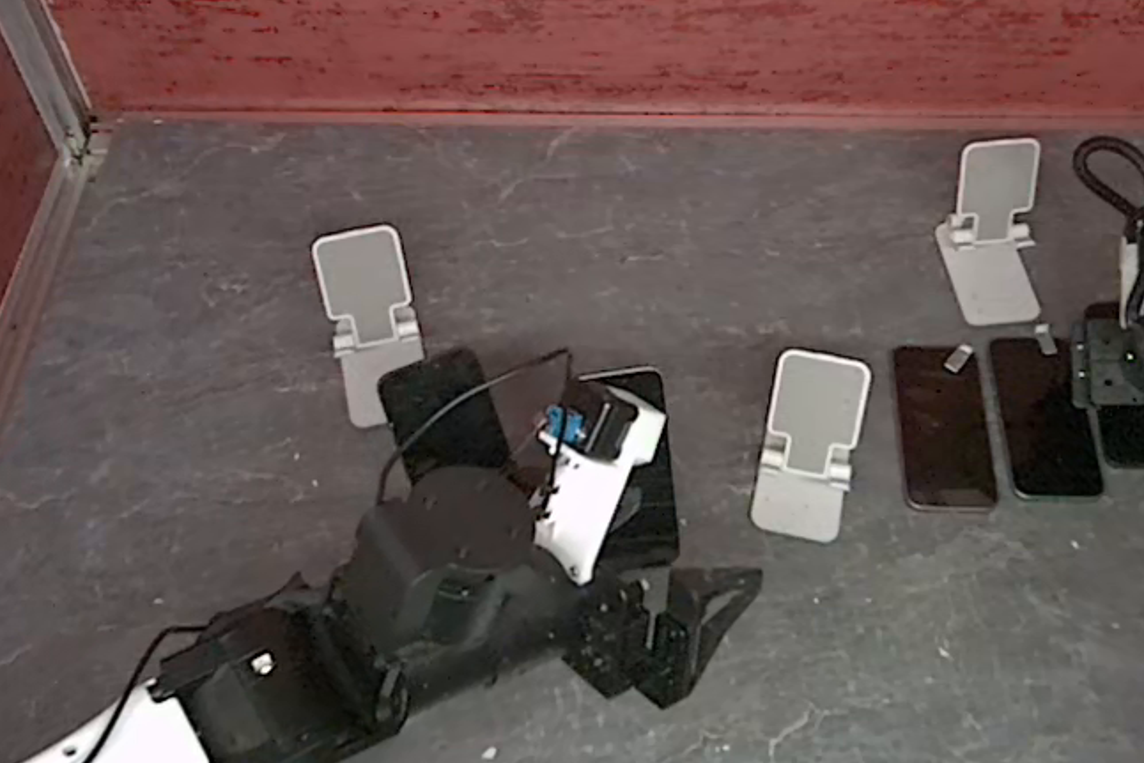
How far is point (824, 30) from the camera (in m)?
1.178
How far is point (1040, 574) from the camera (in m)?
0.951
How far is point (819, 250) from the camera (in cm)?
114.2
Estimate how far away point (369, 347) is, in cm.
101.8
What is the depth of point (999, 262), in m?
1.123
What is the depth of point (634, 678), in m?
0.640
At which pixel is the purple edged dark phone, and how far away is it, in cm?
(944, 443), 100.8 cm
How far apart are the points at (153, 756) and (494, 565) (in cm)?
15.1
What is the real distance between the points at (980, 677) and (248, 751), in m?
0.567
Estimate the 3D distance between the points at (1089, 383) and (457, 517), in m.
0.594
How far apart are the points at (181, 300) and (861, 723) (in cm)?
65.3
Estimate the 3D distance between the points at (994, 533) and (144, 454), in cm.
66.1
